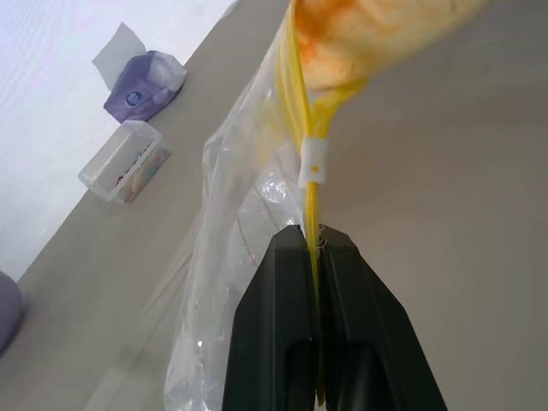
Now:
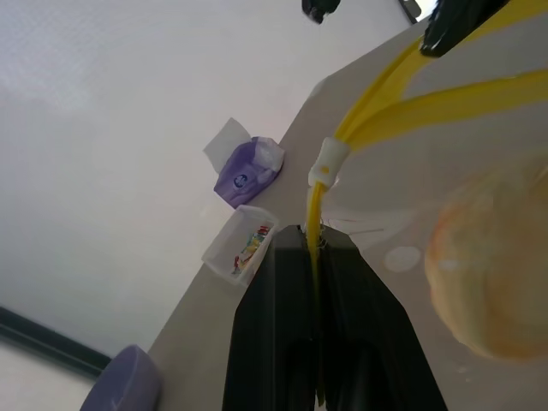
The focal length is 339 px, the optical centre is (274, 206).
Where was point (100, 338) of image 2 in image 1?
out of view
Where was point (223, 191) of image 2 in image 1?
[115, 109]
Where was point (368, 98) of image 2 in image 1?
moved
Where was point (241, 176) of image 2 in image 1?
[135, 94]
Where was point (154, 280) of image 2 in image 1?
[39, 209]
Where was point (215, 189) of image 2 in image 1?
[105, 107]
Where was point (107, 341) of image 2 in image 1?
out of view
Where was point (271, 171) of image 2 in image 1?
[168, 91]
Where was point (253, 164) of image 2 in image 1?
[147, 81]
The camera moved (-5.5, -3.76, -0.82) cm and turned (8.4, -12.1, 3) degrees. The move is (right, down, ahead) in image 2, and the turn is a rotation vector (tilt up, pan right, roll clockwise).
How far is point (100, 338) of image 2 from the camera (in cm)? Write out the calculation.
Same point in image 1: out of view, so can't triangulate
Depth ≈ 75.4 cm
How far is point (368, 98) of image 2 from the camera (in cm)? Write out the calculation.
Same point in image 1: it moved, so can't triangulate
Depth ≈ 8.7 cm
